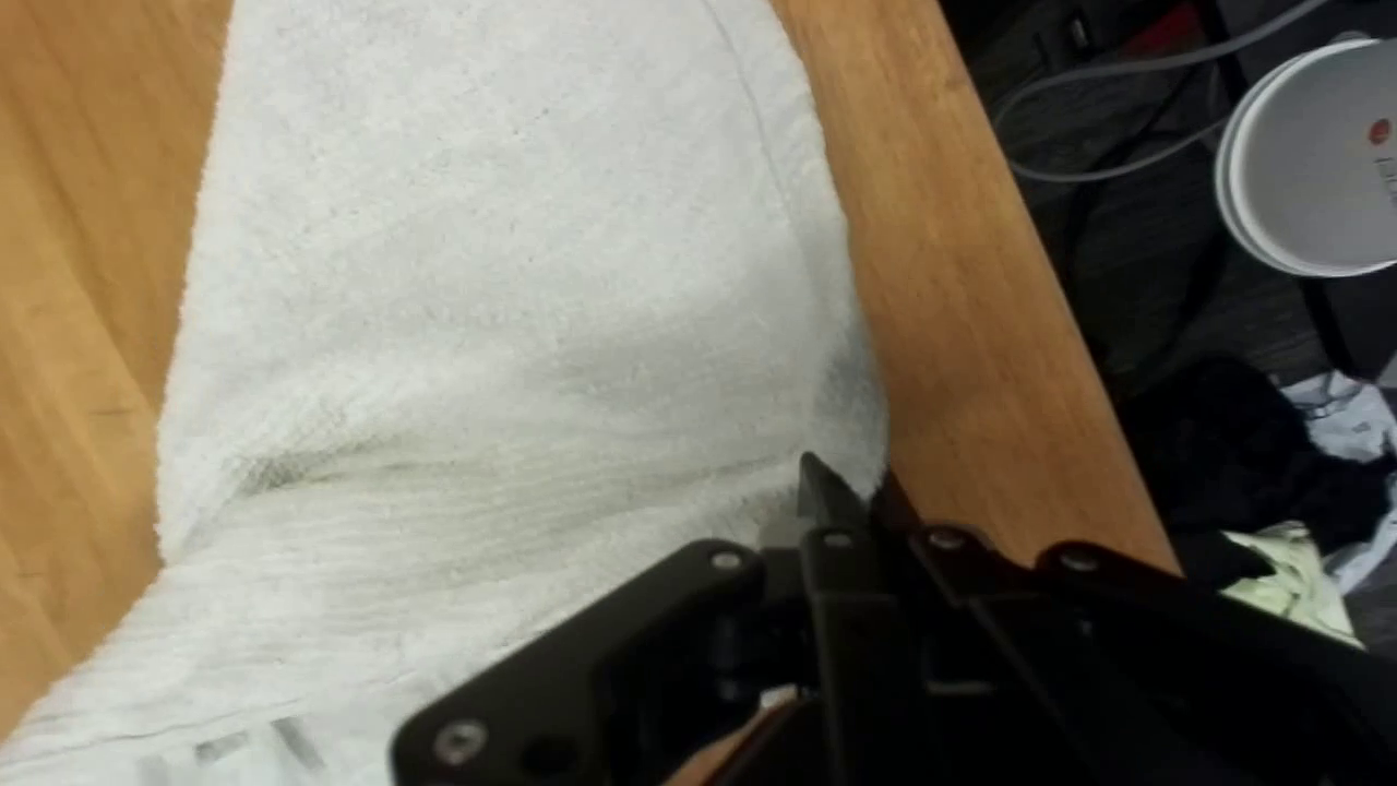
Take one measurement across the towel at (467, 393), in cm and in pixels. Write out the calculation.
Actual size: about 21.6 cm
Edge pixels: (167, 393), (880, 393)
Size in the image = 880 - 167 = 713 px
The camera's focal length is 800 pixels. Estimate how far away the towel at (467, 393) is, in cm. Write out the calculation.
Distance from the camera = focal length * actual size / size in the image = 800 * 21.6 / 713 = 24.2 cm
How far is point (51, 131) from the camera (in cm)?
27.1
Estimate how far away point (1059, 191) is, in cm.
103.2
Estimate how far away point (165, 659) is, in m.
0.195
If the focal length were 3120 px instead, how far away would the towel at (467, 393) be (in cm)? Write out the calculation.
Distance from the camera = focal length * actual size / size in the image = 3120 * 21.6 / 713 = 94.5 cm
